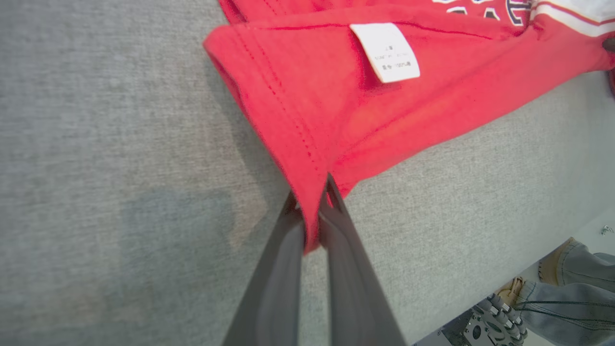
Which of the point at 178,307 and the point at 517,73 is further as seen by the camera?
the point at 517,73

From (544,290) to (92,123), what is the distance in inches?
41.44

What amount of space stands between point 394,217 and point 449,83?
88 mm

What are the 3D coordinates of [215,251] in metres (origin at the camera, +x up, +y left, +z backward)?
(-0.036, 0.039, -0.096)

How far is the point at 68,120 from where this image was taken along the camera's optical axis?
0.079 meters

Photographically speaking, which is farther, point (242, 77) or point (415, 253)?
point (415, 253)

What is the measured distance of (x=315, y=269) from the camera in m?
0.114

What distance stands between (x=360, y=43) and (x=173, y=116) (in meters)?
0.090

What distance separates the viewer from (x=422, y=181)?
139 millimetres

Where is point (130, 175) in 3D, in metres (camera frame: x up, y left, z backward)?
(-0.004, 0.066, -0.085)

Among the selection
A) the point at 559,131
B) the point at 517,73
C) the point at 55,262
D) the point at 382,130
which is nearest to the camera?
the point at 55,262

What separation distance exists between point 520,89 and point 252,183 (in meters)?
0.217

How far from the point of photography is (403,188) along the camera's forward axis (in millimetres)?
134

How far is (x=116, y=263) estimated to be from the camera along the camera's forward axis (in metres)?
0.083

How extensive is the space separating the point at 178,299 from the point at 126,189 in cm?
4.8

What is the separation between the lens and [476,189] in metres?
0.160

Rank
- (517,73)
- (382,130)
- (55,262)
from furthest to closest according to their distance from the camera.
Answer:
1. (517,73)
2. (382,130)
3. (55,262)

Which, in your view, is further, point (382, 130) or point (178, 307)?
point (382, 130)

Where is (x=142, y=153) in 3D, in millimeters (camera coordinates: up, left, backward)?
(4, 63, -87)

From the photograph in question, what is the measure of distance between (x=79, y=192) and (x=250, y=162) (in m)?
0.062

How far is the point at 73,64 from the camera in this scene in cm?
8.0

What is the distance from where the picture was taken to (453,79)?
5.50 inches

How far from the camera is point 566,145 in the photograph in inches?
8.64
